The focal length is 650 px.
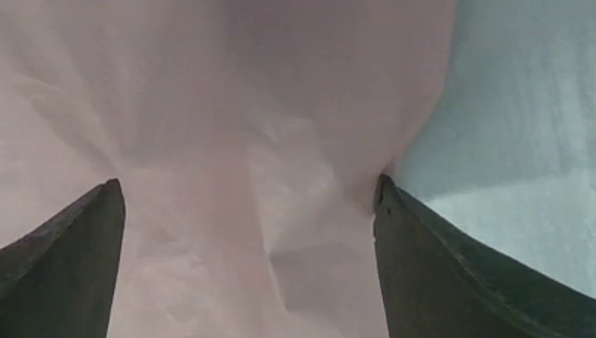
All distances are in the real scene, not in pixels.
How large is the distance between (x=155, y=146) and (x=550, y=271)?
0.319 ft

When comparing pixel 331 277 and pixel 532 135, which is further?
pixel 331 277

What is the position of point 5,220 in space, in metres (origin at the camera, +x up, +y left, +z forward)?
(-0.015, 0.084, 0.181)

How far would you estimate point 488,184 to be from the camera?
0.145 meters

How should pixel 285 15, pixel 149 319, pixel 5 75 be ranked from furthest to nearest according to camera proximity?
pixel 149 319, pixel 5 75, pixel 285 15

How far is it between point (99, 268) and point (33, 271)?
3.3cm

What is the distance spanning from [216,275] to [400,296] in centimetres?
6.4

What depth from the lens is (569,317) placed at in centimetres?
8.1

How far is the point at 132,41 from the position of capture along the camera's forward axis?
0.139m

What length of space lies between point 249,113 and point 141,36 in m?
0.029

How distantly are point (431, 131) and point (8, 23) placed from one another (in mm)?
98

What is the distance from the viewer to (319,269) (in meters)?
0.169

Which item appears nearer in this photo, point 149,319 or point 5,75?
point 5,75

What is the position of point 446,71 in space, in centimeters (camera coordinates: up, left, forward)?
(2.0, -3.0, 13.1)

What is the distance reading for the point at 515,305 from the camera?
8.6cm

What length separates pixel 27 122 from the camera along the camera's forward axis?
158 mm

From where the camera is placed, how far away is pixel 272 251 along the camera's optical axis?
16.9cm

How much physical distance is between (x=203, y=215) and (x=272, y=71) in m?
0.047

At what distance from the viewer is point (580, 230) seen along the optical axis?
14.8cm

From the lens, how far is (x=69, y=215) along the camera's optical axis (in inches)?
4.68

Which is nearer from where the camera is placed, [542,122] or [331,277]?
[542,122]

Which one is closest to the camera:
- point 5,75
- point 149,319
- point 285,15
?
point 285,15

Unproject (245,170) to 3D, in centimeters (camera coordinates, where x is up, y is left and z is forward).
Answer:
(0.0, 1.3, 15.4)
